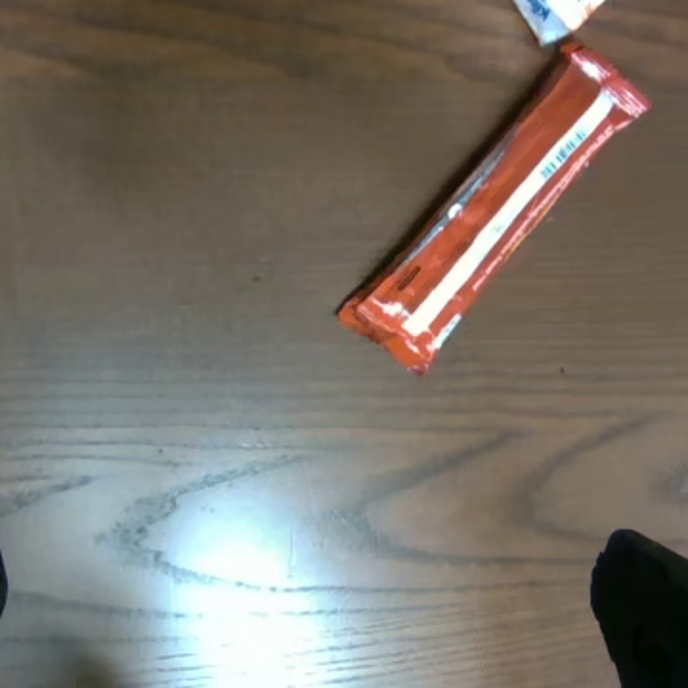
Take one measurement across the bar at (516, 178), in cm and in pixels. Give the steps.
True span ~ 17.4 cm
Endpoints: (377, 343), (610, 67)
Apparent span = sqrt((610 - 377)**2 + (343 - 67)**2) = 361 px
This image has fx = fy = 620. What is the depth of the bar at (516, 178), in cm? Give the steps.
Distance from the camera = focal length * true span / apparent span = 620 * 17.4 / 361 = 29.9 cm
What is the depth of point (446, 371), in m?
0.32
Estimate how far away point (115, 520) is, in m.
0.30
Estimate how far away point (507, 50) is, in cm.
30.4
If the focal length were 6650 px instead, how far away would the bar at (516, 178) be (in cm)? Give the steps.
Distance from the camera = focal length * true span / apparent span = 6650 * 17.4 / 361 = 320.5 cm
